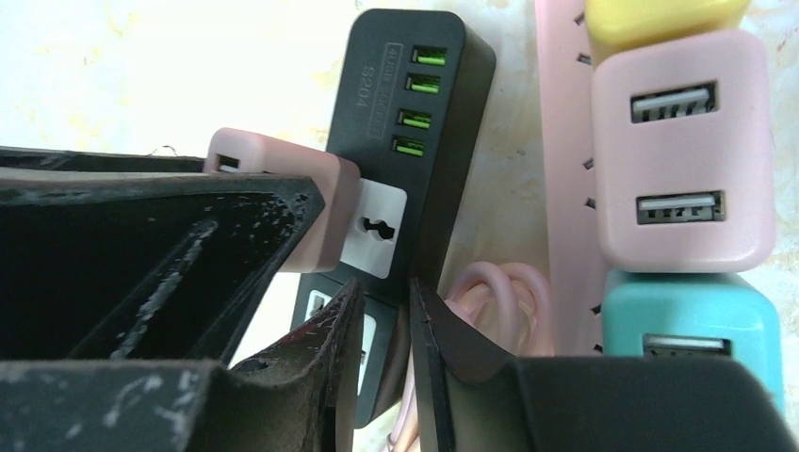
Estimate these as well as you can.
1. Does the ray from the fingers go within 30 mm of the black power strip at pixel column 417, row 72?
no
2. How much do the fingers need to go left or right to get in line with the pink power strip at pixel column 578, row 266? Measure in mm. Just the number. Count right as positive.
+56
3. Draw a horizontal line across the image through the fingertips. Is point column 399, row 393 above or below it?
below
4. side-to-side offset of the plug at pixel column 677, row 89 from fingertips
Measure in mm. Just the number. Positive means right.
+52
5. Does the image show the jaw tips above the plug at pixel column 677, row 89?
no
